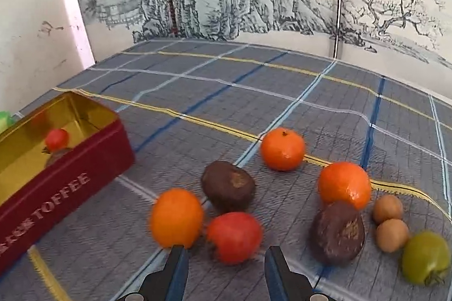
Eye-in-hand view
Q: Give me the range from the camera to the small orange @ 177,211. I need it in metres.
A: 0.150 m
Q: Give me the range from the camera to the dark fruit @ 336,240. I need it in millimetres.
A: 136 mm
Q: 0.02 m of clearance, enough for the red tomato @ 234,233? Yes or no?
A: no
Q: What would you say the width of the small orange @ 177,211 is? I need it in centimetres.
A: 3.3 cm
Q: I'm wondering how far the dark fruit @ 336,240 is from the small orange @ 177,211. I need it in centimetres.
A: 9.7 cm
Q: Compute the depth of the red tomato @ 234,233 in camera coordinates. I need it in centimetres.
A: 14.4 cm
